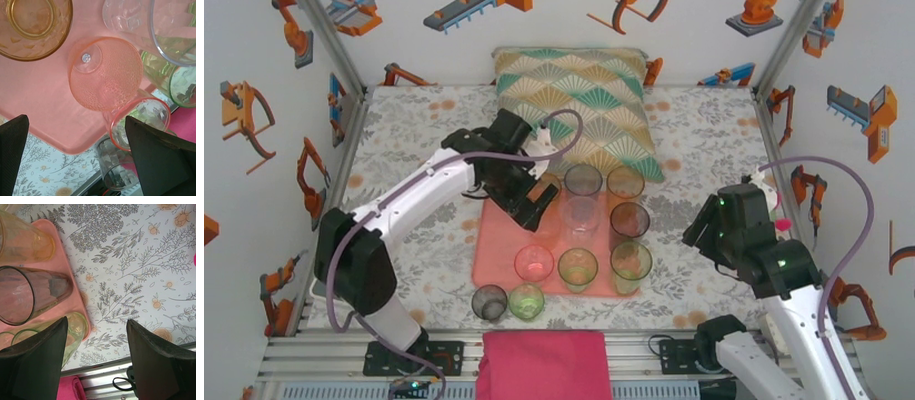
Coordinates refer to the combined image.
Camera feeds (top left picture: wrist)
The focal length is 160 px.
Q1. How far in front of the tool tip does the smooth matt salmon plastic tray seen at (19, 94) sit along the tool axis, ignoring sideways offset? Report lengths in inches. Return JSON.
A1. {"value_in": 3.4}

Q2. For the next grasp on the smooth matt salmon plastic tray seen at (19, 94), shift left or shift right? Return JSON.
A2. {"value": "left"}

